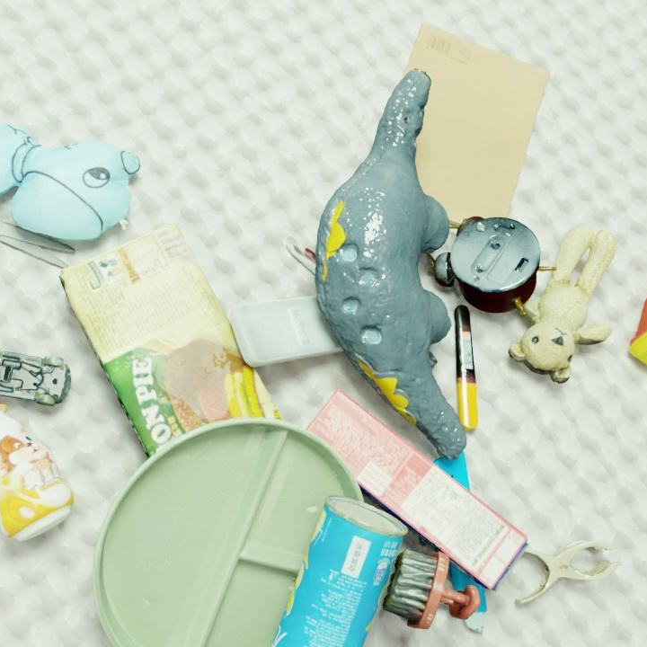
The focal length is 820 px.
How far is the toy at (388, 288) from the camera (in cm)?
73.7
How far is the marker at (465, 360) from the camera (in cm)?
79.3
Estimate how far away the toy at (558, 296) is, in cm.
80.0
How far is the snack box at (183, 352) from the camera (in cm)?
71.9
